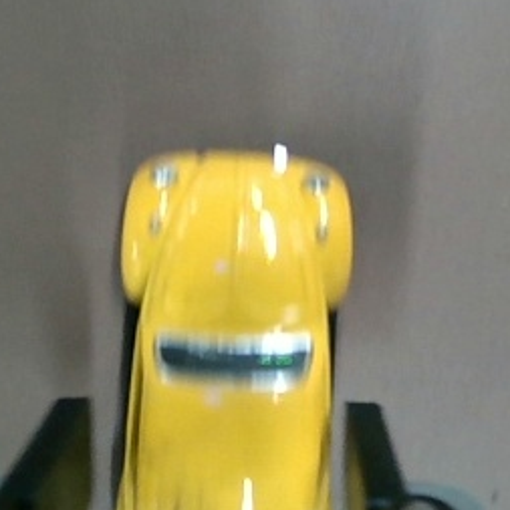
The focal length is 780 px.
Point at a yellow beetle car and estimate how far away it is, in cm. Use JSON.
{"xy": [234, 236], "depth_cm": 14.2}
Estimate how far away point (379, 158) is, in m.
0.176
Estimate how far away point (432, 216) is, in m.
0.177
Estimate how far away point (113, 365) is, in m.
0.175
